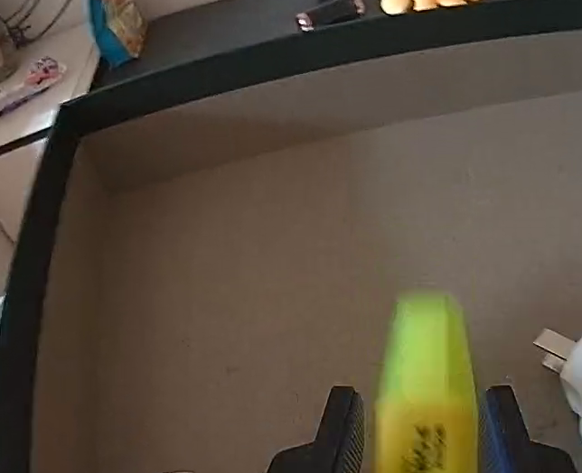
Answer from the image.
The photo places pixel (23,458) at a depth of 136 millimetres.
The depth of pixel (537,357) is 164 millimetres.
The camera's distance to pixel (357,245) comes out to 211 millimetres.
